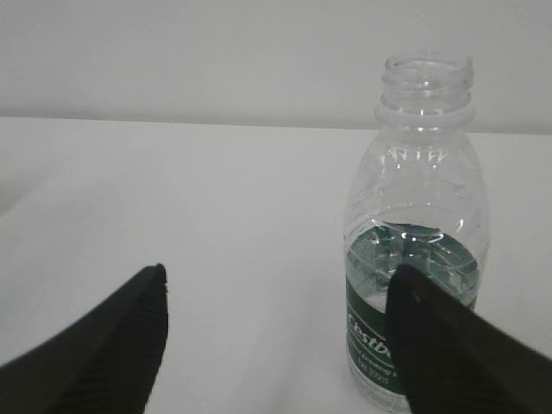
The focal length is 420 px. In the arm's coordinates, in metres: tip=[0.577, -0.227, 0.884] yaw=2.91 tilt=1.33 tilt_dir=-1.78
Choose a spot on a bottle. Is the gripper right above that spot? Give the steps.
Bottle: pixel (428, 199)
Where the gripper would land: below the image
Gap right in the image ≈ 0.122 m
Gap up in the image ≈ 0.193 m
Image right, in the arm's axes = (cos(yaw), sin(yaw)) = (cos(2.91), sin(2.91)) = (-0.973, 0.230)
Image up, in the arm's axes = (-sin(yaw), cos(yaw)) = (-0.230, -0.973)
Move = gap right × image right + gap up × image up = 0.122 × (-0.973, 0.230) + 0.193 × (-0.230, -0.973) = (-0.163, -0.160) m
New position = tip + move = (0.577, -0.227) + (-0.163, -0.160) = (0.414, -0.387) m
Length of the move = √((-0.163)² + (-0.160)²) = 0.228 m
Lined up (within 0.02 m)? 0.228 ≥ 0.02, so no
